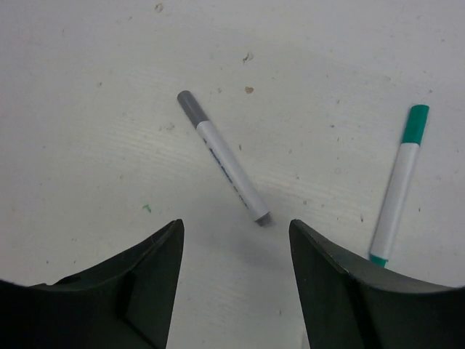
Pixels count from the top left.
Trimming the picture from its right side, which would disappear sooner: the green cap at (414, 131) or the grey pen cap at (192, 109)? the green cap
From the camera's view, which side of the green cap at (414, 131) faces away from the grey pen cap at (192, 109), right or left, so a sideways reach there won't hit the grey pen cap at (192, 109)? right
